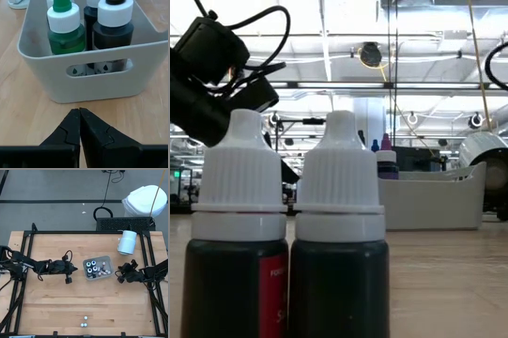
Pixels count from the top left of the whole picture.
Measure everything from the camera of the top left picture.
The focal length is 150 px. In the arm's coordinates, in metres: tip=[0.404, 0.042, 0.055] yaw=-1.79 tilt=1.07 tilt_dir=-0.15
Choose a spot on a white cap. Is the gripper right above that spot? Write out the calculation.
White cap: at (114, 21)
Where the gripper would land: (81, 143)
Offset right in the picture ≈ 0.037 m
Offset up in the picture ≈ 0.068 m
Picture right, in the arm's axes = (cos(yaw), sin(yaw)) = (cos(-1.79), sin(-1.79)) = (-0.217, -0.976)
Picture up, in the arm's axes = (-sin(yaw), cos(yaw)) = (0.976, -0.217)
Move = offset right * picture right + offset up * picture up = 0.037 * (-0.217, -0.976) + 0.068 * (0.976, -0.217) = (0.058, -0.051) m
New position = tip + move = (0.404, 0.042) + (0.058, -0.051) = (0.462, -0.009) m
Length of the move = sqrt(0.058^2 + (-0.051)^2) = 0.077 m
Lined up (within 0.02 m)? 0.077 >= 0.02, so no
